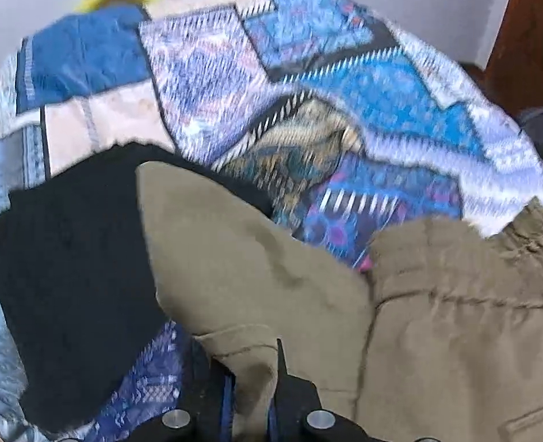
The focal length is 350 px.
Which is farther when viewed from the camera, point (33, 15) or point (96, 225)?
point (33, 15)

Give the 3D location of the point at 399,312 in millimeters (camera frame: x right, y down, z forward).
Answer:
(59, 41, 151)

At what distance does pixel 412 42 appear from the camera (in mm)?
509

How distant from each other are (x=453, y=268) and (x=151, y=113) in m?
0.420

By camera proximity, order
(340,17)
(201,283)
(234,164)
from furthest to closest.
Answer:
(340,17), (234,164), (201,283)

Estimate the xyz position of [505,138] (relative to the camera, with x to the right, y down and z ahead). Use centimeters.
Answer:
(34.4, -13.1, 43.0)

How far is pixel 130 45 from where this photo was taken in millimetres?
470

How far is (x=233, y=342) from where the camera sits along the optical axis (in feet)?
0.309

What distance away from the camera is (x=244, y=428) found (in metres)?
0.083

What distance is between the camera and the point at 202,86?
48.0cm

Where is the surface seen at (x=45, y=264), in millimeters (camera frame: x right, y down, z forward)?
(-209, 36, 278)

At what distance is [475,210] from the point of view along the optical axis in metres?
0.334

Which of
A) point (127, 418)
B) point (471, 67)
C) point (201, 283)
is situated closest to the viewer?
point (201, 283)

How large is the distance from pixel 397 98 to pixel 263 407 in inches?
19.28

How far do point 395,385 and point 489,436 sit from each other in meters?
0.056

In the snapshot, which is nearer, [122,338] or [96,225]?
[122,338]

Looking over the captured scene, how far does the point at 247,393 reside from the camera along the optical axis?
0.089 metres

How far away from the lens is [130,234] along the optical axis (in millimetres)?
312

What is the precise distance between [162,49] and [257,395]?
532 millimetres

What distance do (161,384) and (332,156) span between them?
8.12 inches

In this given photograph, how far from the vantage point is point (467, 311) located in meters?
0.151

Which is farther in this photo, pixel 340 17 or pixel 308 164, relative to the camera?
pixel 340 17

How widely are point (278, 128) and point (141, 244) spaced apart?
0.578ft
